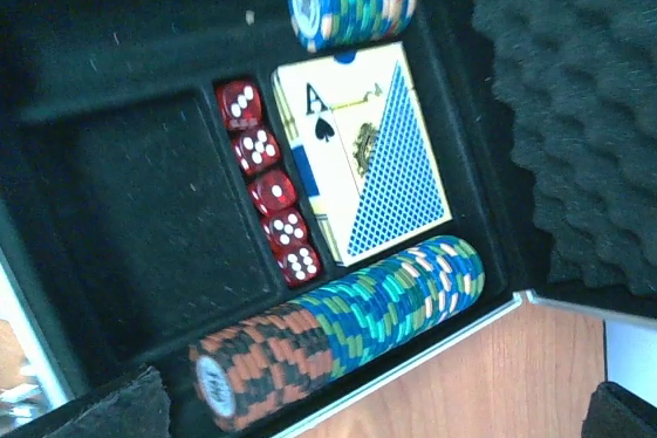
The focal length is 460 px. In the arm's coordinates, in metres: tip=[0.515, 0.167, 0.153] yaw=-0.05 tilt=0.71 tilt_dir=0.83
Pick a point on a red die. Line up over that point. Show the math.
Red die: pixel (272, 192)
Spot straight below the gripper: (260, 328)
Offset right in the image ≈ 0.009 m
Offset up in the image ≈ 0.059 m
Image right, in the arm's axes = (cos(yaw), sin(yaw)) = (cos(-0.05), sin(-0.05)) = (0.999, -0.050)
Image up, in the arm's axes = (-sin(yaw), cos(yaw)) = (0.050, 0.999)
Move = offset right × image right + offset up × image up = 0.009 × (0.999, -0.050) + 0.059 × (0.050, 0.999) = (0.012, 0.058) m
Goal = tip + move = (0.515, 0.167) + (0.012, 0.058) = (0.527, 0.225) m
Distance to move = √(0.012² + 0.058²) = 0.059 m
Already lined up (within 0.02 m)? 0.059 ≥ 0.02, so no
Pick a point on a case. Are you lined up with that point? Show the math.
Case: pixel (136, 252)
Spot straight below the gripper: (260, 328)
Offset right in the image ≈ -0.046 m
Offset up in the image ≈ 0.032 m
Image right, in the arm's axes = (cos(yaw), sin(yaw)) = (cos(-0.05), sin(-0.05)) = (0.999, -0.050)
Image up, in the arm's axes = (-sin(yaw), cos(yaw)) = (0.050, 0.999)
Move = offset right × image right + offset up × image up = -0.046 × (0.999, -0.050) + 0.032 × (0.050, 0.999) = (-0.044, 0.034) m
Goal = tip + move = (0.515, 0.167) + (-0.044, 0.034) = (0.471, 0.201) m
Distance to move = √((-0.044)² + 0.034²) = 0.056 m
Lined up (within 0.02 m)? 0.056 ≥ 0.02, so no
